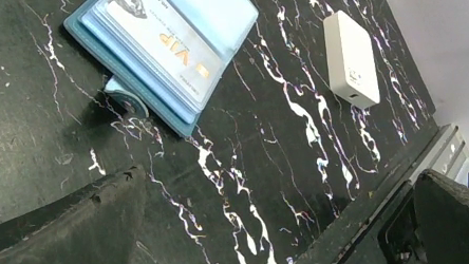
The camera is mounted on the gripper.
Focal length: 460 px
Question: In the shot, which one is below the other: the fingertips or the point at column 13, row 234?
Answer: In the shot, the point at column 13, row 234 is below the fingertips.

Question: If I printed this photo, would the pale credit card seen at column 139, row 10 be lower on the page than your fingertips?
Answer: No.

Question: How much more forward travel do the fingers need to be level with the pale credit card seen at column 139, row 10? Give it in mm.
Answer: Approx. 169 millimetres.

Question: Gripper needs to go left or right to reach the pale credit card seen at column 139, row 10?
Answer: Left, I think.

